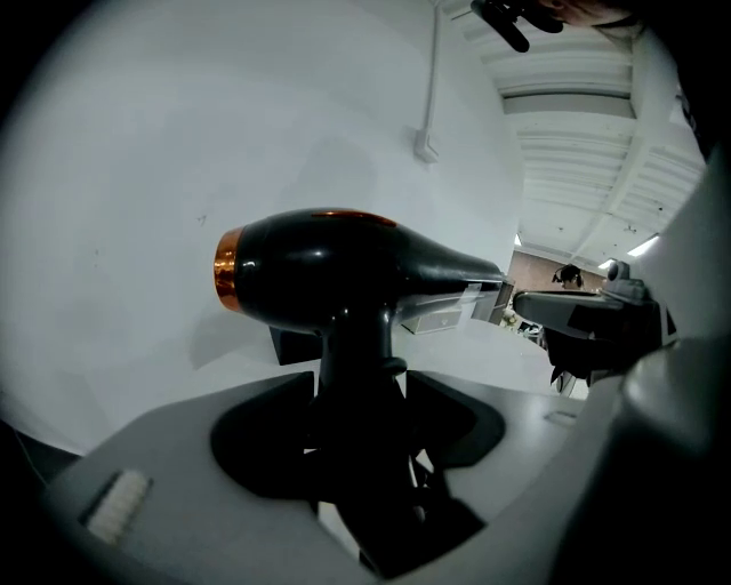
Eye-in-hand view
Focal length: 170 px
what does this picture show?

a fisheye view of a black hair dryer with a shiny copper-orange end, held upright in front of a plain white wall, with a white surface below and part of a room in the background.

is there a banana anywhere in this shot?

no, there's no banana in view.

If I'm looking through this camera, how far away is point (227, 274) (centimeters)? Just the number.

9.0

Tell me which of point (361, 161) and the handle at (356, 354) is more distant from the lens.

point (361, 161)

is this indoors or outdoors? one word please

indoors

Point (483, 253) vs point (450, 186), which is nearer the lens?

point (450, 186)

